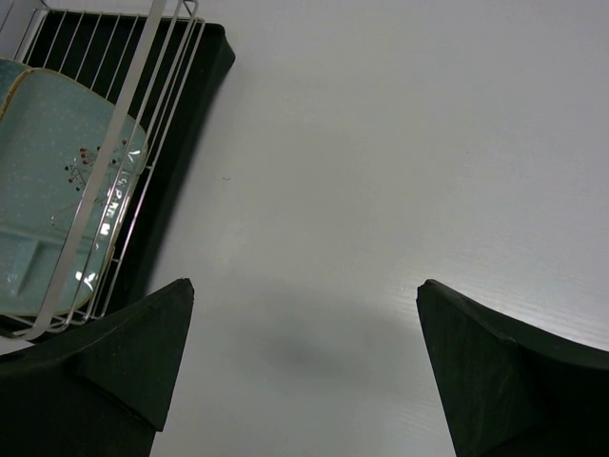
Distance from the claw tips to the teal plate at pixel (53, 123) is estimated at 33.2 centimeters.
